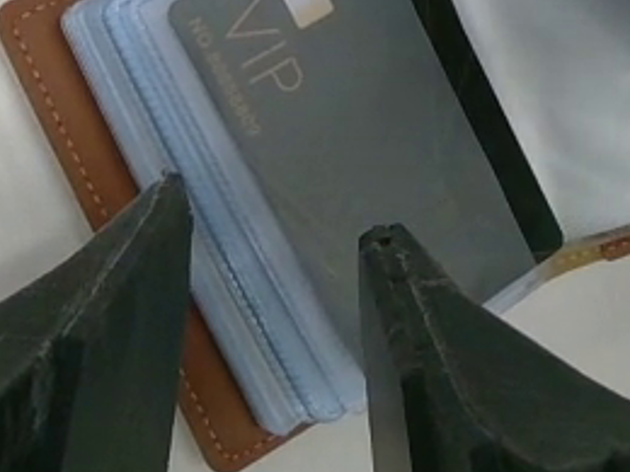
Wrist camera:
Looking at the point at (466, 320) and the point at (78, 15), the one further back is the point at (78, 15).
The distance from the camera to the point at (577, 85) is 19.0 centimetres.
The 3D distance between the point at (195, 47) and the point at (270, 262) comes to 4.4 centimetres.
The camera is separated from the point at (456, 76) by 19.3 centimetres.
